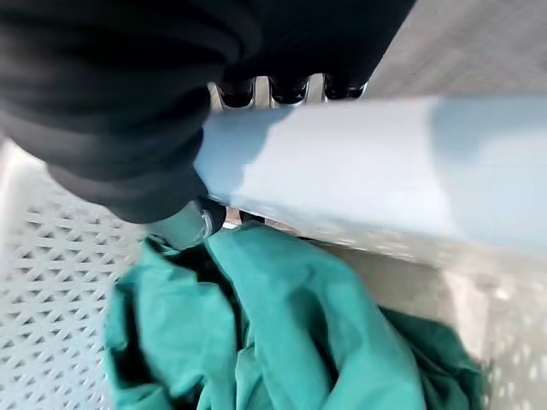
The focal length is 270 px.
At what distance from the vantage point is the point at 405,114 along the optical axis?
6.1 centimetres

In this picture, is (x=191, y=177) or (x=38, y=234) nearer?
(x=191, y=177)

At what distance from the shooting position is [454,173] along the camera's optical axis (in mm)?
55

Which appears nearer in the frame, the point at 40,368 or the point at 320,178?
the point at 320,178

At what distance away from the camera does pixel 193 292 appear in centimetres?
18.5

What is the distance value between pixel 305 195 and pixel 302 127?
0.02 metres

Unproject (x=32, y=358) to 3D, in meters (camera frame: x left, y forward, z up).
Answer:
(0.155, 0.182, -0.097)

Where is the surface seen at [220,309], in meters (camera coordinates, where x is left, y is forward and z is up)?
(0.026, 0.179, -0.062)

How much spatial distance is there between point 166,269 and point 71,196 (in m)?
0.07

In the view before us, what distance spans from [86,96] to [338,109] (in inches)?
2.14

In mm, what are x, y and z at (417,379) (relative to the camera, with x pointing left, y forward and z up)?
(-75, 129, -78)

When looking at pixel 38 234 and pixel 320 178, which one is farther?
pixel 38 234

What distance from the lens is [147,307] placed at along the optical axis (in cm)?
19.9

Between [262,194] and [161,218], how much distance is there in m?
0.03

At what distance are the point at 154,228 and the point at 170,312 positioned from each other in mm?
123

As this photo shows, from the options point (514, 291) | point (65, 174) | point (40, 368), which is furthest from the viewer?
point (40, 368)

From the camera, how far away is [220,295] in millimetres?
180

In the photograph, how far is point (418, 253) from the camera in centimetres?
11.1

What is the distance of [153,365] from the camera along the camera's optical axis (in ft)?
0.64

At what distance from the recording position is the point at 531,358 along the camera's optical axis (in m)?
0.11

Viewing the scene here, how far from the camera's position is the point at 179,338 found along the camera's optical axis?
190mm

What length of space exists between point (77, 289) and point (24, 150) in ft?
0.57

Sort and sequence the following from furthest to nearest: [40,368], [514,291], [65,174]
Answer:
[40,368]
[514,291]
[65,174]
